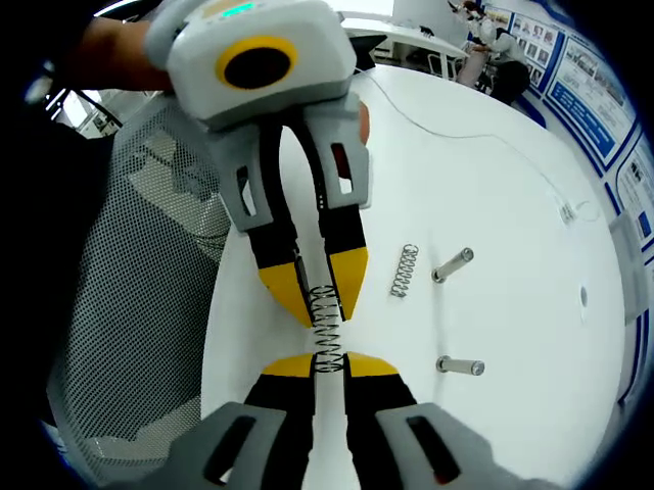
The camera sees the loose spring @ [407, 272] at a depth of 20.2 centimetres.
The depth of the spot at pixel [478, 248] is 21.2 centimetres.
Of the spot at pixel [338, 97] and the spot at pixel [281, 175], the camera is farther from the spot at pixel [281, 175].
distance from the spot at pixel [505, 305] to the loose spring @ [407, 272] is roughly 13.4 centimetres
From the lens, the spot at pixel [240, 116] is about 8.4 centimetres away.
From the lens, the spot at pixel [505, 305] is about 18.3 centimetres away.
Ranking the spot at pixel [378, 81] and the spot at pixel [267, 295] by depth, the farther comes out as the spot at pixel [378, 81].
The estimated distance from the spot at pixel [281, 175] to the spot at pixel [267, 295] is 15.0 centimetres.
